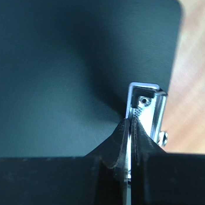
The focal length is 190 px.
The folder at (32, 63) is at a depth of 135 mm.
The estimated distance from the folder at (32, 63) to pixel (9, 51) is 15 mm.
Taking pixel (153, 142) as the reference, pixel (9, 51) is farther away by 37 mm.
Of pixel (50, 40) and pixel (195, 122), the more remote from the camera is pixel (195, 122).
